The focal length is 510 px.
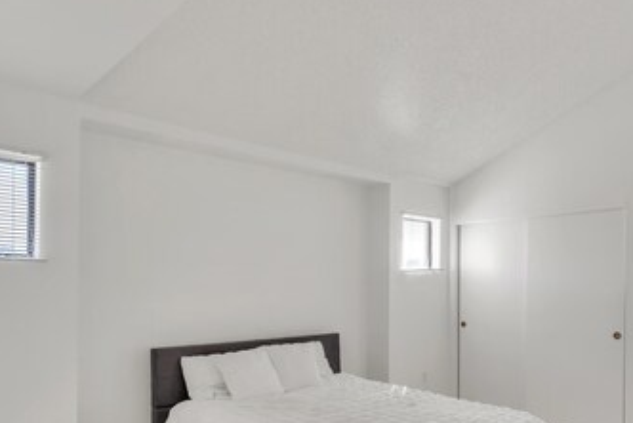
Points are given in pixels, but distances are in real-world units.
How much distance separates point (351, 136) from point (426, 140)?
75cm

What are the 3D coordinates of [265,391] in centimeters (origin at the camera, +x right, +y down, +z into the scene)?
(-36, 133, 369)

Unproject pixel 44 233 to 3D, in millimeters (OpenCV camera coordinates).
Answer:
(-1548, 157, 3197)

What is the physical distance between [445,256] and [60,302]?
12.5 feet

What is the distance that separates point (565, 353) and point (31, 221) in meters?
4.33

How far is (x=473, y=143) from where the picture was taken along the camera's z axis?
496 centimetres

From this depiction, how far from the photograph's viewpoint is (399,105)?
4.12 meters

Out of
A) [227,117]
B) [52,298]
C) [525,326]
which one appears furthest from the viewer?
[525,326]

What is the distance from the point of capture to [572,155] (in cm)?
464

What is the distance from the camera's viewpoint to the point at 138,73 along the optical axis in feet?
11.1

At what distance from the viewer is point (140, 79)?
3.42 meters

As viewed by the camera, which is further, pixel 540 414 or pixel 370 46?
pixel 540 414

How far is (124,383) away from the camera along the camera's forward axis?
3.66 metres

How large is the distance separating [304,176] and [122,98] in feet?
5.76

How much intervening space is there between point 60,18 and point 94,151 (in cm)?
123

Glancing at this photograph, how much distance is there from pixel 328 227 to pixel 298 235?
372 millimetres

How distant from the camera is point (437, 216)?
5576 mm

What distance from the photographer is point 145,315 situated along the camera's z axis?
3.81 metres

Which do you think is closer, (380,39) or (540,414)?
(380,39)

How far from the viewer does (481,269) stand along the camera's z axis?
17.4 feet

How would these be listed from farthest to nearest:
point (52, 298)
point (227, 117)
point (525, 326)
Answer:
point (525, 326) > point (227, 117) > point (52, 298)

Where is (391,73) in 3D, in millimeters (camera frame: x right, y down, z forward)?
(553, -943, 3765)
